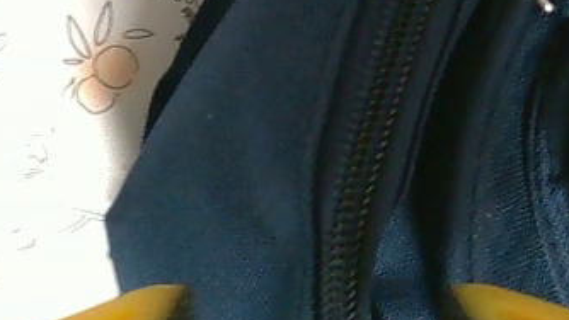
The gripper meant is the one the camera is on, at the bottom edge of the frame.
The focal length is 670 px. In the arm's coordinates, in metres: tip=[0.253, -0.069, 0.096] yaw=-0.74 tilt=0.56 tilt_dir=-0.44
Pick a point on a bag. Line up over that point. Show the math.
Bag: at (474, 89)
Where the gripper would land: (212, 201)
Offset right in the image ≈ 0.037 m
Offset up in the image ≈ 0.024 m
Image right, in the arm's axes = (cos(yaw), sin(yaw)) = (cos(-0.74), sin(-0.74)) = (0.738, -0.674)
Image up, in the arm's axes = (-sin(yaw), cos(yaw)) = (0.674, 0.738)
Move = offset right × image right + offset up × image up = 0.037 × (0.738, -0.674) + 0.024 × (0.674, 0.738) = (0.043, -0.007) m
New position = tip + move = (0.253, -0.069) + (0.043, -0.007) = (0.296, -0.076) m
Distance to move = √(0.043² + (-0.007)²) = 0.044 m
Already lined up (within 0.02 m)? 0.044 ≥ 0.02, so no
